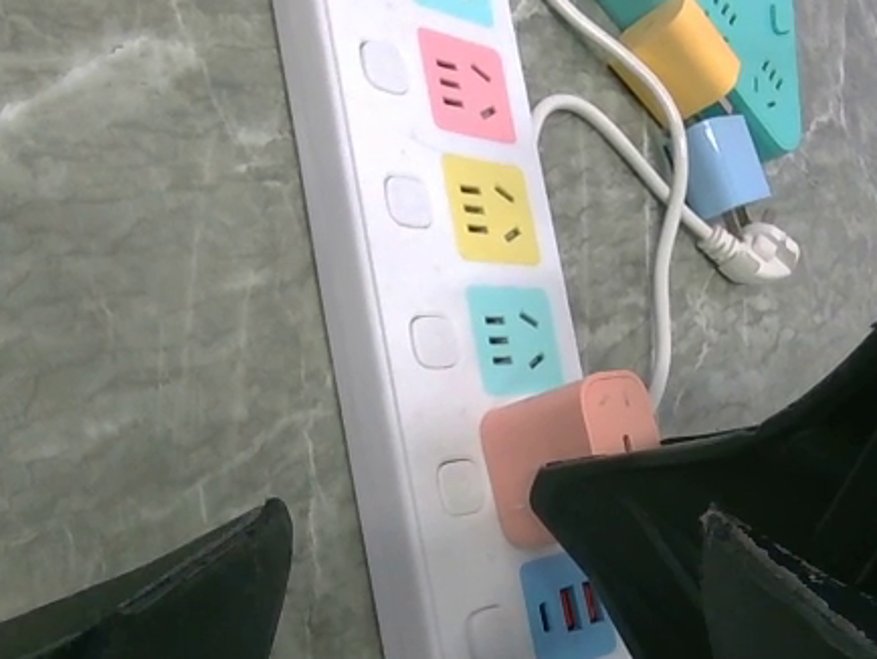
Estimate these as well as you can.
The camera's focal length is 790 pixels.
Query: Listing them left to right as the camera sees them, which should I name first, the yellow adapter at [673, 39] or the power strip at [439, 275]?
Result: The power strip
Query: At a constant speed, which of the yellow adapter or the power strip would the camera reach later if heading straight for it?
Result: The yellow adapter
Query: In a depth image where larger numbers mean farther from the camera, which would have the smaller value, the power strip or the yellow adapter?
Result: The power strip
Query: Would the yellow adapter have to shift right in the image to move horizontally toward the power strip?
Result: No
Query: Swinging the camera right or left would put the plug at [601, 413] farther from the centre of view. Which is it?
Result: Left
